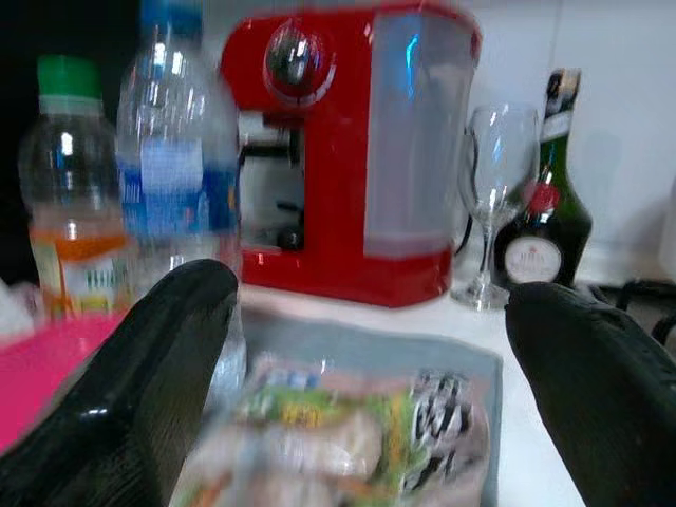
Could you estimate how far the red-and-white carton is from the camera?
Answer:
not in this picture
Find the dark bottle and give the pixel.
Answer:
(544,202)
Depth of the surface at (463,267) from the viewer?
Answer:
0.504 meters
